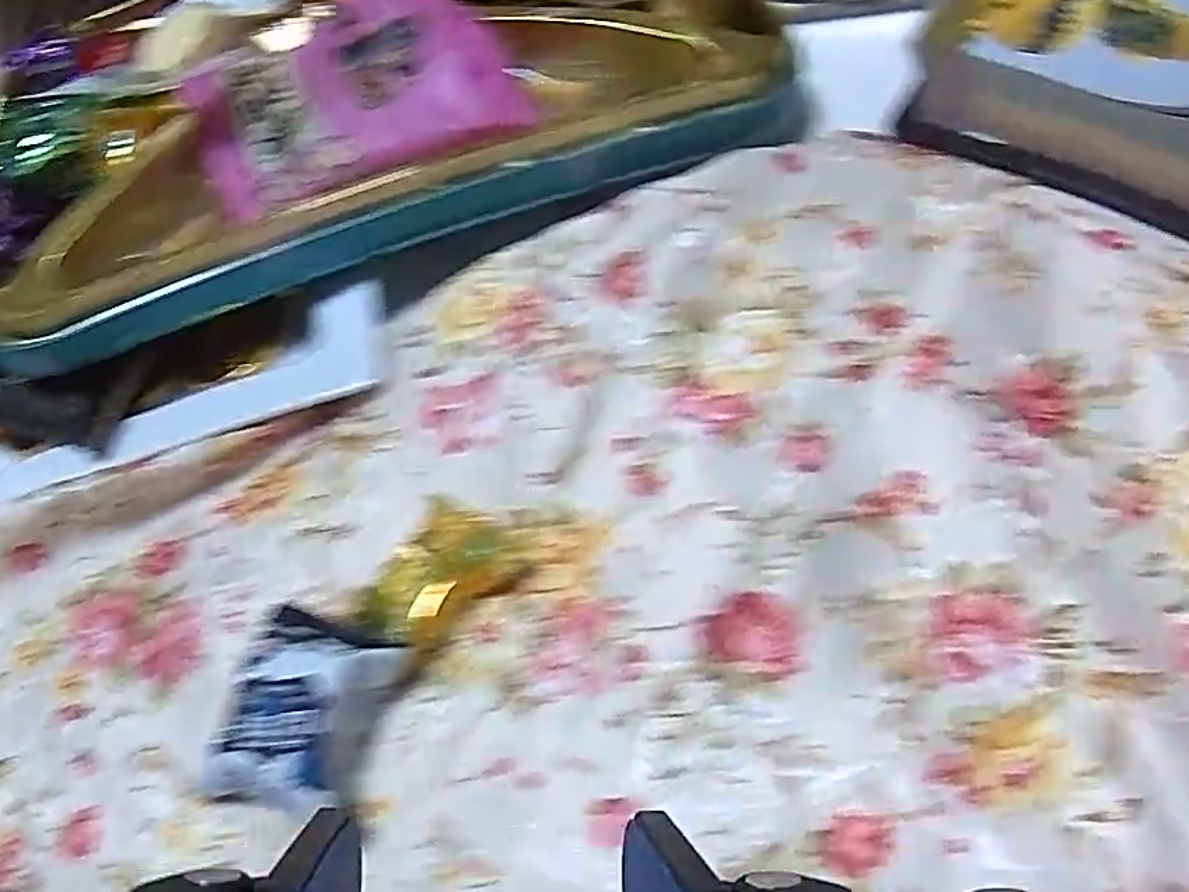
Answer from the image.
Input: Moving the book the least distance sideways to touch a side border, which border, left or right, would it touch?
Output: Right.
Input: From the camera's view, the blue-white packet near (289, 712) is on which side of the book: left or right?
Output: Left.
